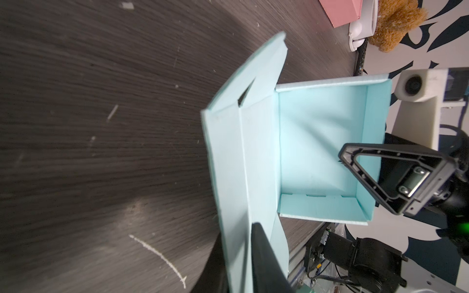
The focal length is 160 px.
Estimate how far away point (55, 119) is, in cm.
7.8
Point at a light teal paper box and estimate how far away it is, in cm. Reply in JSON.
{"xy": [276, 139], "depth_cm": 20.7}
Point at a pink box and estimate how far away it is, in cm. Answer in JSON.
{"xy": [342, 10], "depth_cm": 27.9}
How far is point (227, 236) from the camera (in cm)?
6.6
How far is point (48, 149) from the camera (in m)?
0.08
